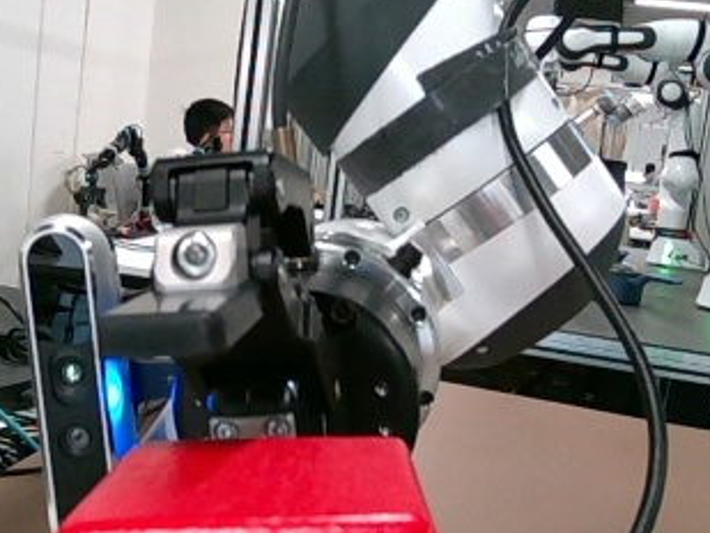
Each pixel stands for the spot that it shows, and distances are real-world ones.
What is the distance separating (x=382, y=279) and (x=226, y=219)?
13.2cm

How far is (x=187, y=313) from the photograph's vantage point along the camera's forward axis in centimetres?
18.7

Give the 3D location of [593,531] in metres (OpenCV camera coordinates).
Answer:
(0.239, 0.267, 0.906)

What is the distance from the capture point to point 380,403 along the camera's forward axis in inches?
13.11

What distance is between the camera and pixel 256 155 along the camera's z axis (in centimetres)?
23.4

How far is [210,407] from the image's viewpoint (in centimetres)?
26.4

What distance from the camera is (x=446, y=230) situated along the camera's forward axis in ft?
1.335

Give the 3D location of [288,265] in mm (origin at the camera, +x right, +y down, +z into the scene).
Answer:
(-20, 0, 266)

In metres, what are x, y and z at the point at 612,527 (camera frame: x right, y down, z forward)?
(0.264, 0.268, 0.926)

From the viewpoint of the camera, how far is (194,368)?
25.8cm

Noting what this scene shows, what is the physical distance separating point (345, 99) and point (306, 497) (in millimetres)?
306

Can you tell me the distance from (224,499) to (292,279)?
144mm

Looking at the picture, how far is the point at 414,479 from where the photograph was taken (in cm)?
13.7

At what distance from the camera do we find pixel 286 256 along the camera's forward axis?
10.05 inches

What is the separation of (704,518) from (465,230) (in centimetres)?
72.3

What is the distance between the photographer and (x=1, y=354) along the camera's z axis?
111.6cm
